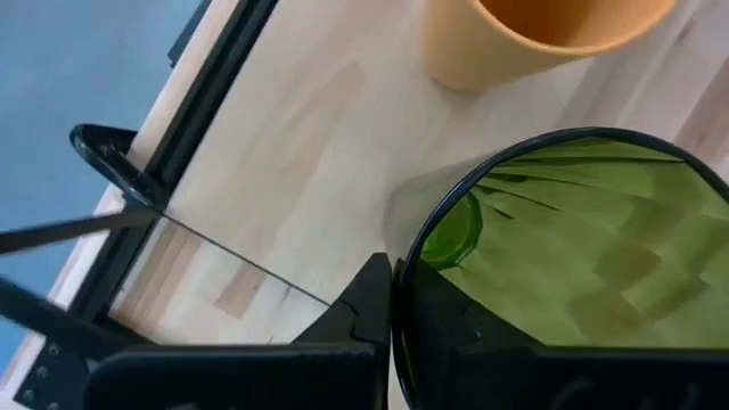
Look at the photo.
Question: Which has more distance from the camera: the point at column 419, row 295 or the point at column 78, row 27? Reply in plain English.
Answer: The point at column 78, row 27 is further.

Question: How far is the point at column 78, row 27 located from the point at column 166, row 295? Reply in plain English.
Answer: It's about 1191 millimeters.

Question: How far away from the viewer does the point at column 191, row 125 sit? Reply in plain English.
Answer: 263 millimeters, roughly.

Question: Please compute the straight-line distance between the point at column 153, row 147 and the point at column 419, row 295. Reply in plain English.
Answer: It comes to 265 millimeters.

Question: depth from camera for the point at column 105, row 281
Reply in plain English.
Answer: 273 millimeters.

